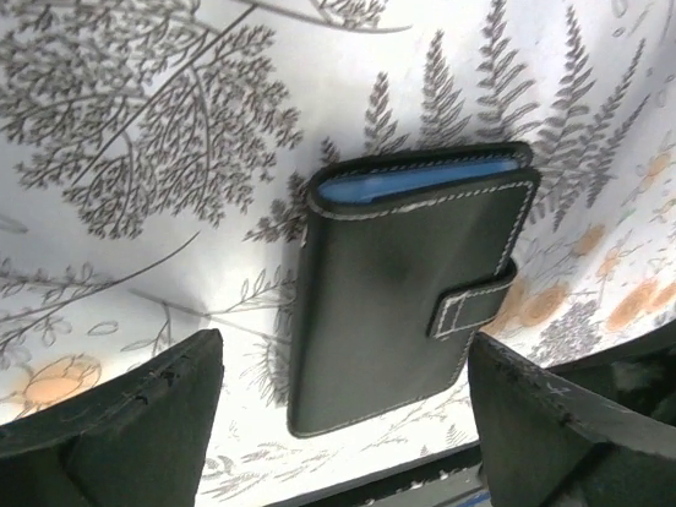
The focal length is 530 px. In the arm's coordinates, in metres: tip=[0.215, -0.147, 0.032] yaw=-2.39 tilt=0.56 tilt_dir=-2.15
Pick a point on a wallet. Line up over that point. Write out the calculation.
Wallet: pixel (415, 213)
Where the gripper would land: (331, 329)
Gap right in the picture ~ 0.024 m
Gap up in the picture ~ 0.035 m
Picture right, in the arm's axes = (cos(yaw), sin(yaw)) = (cos(-2.39), sin(-2.39)) = (-0.731, -0.683)
Picture up, in the arm's axes = (-sin(yaw), cos(yaw)) = (0.683, -0.731)
Move = gap right * picture right + gap up * picture up = 0.024 * (-0.731, -0.683) + 0.035 * (0.683, -0.731) = (0.006, -0.042) m
Goal = tip + move = (0.215, -0.147) + (0.006, -0.042) = (0.221, -0.189) m
Distance to move = sqrt(0.006**2 + (-0.042)**2) = 0.042 m
Already lined up (within 0.02 m)? 0.042 >= 0.02, so no
